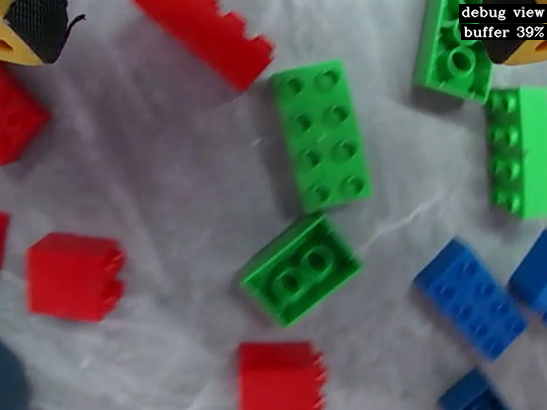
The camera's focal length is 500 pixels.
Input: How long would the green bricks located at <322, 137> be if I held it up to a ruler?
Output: 63 mm
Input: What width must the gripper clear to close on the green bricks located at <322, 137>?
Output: 32 mm
